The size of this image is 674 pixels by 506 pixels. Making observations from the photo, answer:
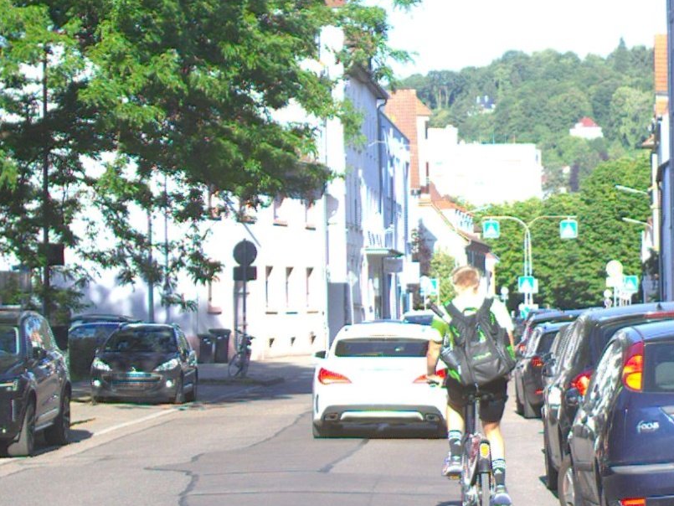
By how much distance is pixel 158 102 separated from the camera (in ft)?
157

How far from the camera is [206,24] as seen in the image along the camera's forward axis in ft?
150

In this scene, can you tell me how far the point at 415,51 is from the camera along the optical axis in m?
47.6

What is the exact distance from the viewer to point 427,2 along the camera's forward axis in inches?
1857

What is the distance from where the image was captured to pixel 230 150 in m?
49.6

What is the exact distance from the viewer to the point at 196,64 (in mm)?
41489

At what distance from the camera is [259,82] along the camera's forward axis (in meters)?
49.4

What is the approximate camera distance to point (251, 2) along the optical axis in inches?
1783

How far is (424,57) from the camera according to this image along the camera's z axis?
47615 mm
